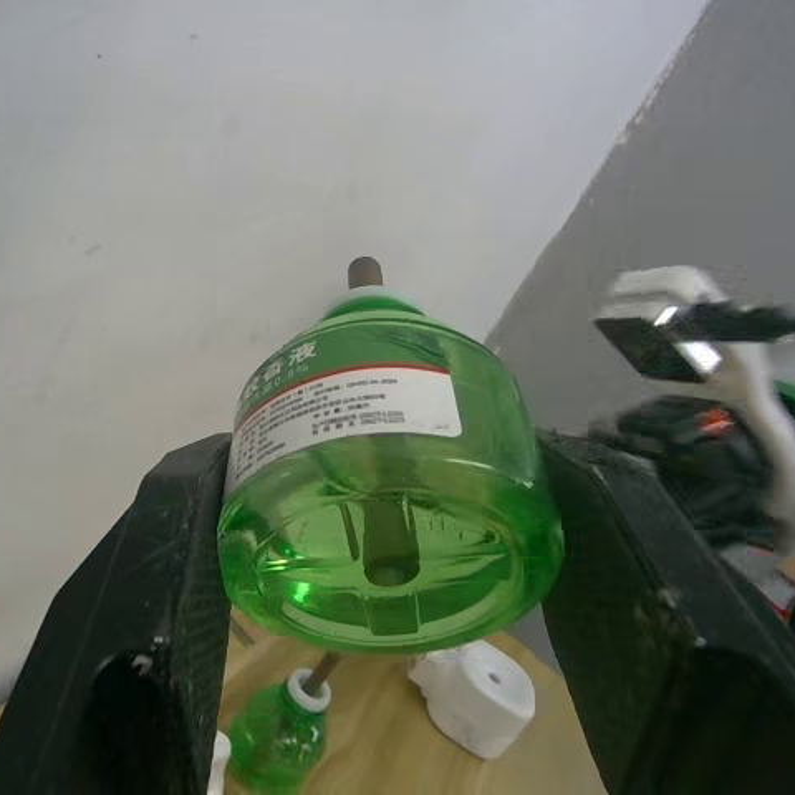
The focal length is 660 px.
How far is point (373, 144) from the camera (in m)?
0.270
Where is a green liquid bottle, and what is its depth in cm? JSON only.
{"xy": [390, 479], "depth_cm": 7.2}
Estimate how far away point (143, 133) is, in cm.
17.8
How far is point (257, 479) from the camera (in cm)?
7.5
